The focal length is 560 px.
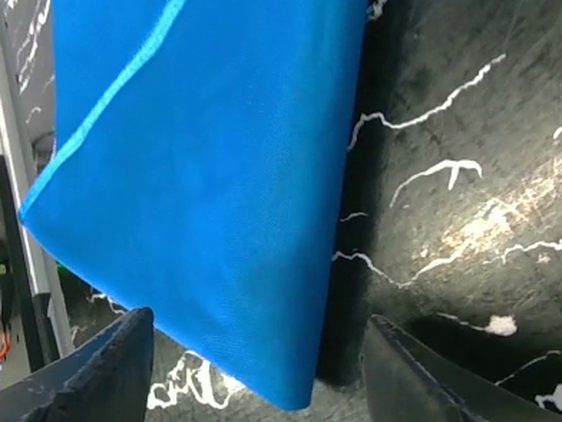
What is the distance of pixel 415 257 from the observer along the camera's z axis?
14.9cm

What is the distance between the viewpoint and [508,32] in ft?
0.430

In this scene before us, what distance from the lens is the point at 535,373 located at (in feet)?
0.407

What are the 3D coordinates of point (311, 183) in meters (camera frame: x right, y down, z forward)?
(0.008, -0.007, 0.153)

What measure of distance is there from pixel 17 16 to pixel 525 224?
397 mm

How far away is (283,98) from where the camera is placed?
0.154m

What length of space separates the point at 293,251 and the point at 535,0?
0.083 m

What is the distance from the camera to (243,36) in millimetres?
181

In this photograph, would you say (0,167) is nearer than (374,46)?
No

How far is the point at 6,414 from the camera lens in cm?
7.6

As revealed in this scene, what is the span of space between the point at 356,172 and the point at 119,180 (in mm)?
122

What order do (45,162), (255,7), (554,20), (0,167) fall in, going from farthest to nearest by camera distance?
1. (0,167)
2. (45,162)
3. (255,7)
4. (554,20)

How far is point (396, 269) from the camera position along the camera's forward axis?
0.153 meters

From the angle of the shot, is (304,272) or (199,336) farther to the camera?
(199,336)

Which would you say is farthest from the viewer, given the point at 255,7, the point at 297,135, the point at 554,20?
the point at 255,7

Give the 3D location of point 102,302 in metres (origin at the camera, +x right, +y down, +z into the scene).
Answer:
(-0.097, 0.049, 0.298)

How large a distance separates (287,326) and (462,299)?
0.049 m

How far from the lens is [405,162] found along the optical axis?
152mm

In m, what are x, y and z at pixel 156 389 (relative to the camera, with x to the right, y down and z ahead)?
(-0.057, 0.083, 0.252)

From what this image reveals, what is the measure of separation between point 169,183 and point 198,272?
43 millimetres

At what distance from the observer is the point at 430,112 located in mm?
146

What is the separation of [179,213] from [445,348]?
10.4 centimetres

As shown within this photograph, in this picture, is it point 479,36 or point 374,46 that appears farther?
point 374,46
